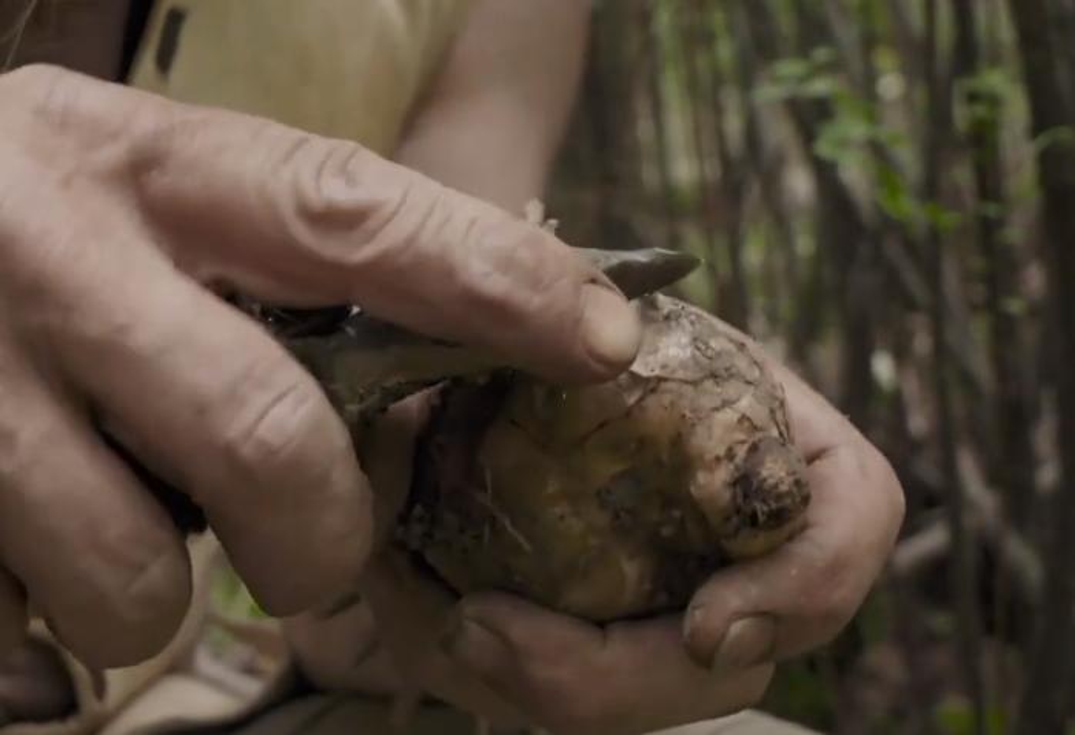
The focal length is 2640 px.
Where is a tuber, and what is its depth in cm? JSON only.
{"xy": [610, 475], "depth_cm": 44.9}
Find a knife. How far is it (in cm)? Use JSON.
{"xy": [421, 359], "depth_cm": 42.3}
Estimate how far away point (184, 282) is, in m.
0.40
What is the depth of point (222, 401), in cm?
39.4
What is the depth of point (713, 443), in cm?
44.9
